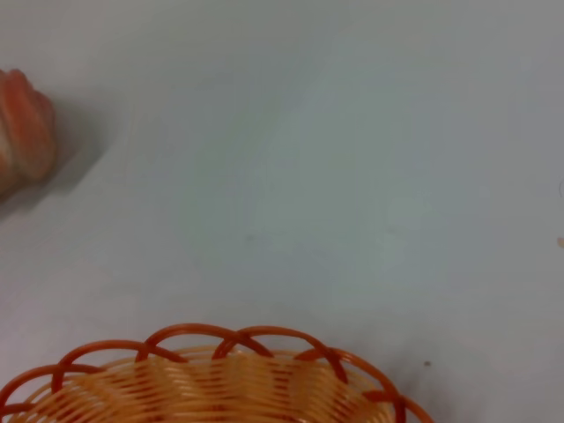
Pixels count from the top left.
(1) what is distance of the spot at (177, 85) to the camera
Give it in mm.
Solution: 289 mm from the camera.
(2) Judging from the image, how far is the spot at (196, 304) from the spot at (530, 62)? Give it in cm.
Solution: About 20.4 cm.
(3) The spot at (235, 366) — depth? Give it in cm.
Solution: The spot at (235, 366) sits about 19.7 cm away.
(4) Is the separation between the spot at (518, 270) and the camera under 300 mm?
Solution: Yes.
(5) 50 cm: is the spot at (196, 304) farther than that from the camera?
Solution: No.
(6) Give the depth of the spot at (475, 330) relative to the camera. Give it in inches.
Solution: Maybe 8.8 in.
